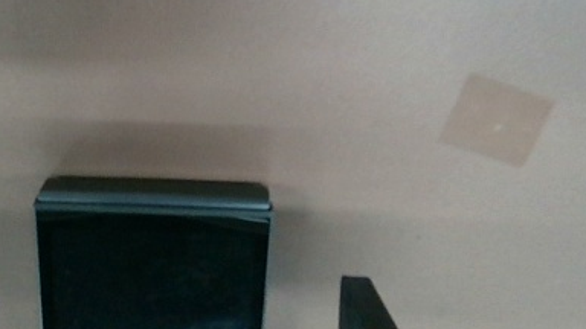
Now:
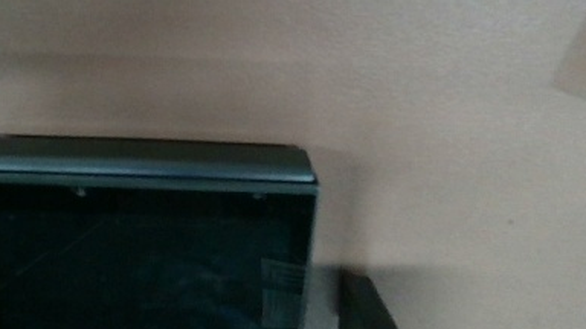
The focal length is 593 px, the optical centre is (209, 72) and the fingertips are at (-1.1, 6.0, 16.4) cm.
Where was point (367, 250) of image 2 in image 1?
[312, 258]
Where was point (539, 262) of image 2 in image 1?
[441, 265]
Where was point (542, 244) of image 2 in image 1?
[442, 252]
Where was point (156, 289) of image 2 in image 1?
[162, 284]
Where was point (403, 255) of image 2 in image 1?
[340, 262]
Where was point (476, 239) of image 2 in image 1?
[394, 249]
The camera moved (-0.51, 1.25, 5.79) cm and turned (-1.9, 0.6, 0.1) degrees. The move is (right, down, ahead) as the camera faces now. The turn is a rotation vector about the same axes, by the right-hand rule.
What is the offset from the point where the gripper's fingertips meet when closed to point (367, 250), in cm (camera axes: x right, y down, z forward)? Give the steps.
Match in image 1: (312, 258)
Lens distortion: small
Without the rotation = (312, 258) rotated by (1.9, -0.6, -0.1) degrees = (305, 236)
Parallax in x = 305 - 367 = -62 px
Pixels from centre = 305 - 209 = 96 px
Depth = (focal length * move right - pixels from centre * move ahead) / parallax = (593 * (-0.51) - 96 * 5.79) / (-62) = (-302.43 - 555.84) / (-62) = -858.27 / (-62) = 13.8 cm
Right of the camera = (x - centre x) * depth / focal length = (367 - 209) * 13.8 / 593 = 3.7 cm
Down from the camera = (y - centre y) * depth / focal length = (250 - 72) * 13.8 / 593 = 4.1 cm
From the fingertips = (right, down, depth) - fingertips = (3.7, 4.1, 13.8) - (-1.1, 6.0, 16.4) = (4.8, -1.9, -2.6) cm
Would the fingertips close on that exact spot? no
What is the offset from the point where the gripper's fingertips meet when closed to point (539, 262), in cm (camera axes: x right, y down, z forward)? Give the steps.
Match in image 1: (441, 265)
Lens distortion: small
Without the rotation = (441, 265) rotated by (1.9, -0.6, -0.1) degrees = (432, 242)
Parallax in x = 432 - 539 = -107 px
Pixels from centre = 432 - 209 = 223 px
Depth = (focal length * move right - pixels from centre * move ahead) / parallax = (593 * (-0.51) - 223 * 5.79) / (-107) = (-302.43 - 1291.17) / (-107) = -1593.6 / (-107) = 14.9 cm
Right of the camera ≈ 8.4 cm
Down from the camera ≈ 4.9 cm
From the fingertips = (right, down, depth) - fingertips = (8.4, 4.9, 14.9) - (-1.1, 6.0, 16.4) = (9.5, -1.1, -1.5) cm
Would the fingertips close on that exact spot? no
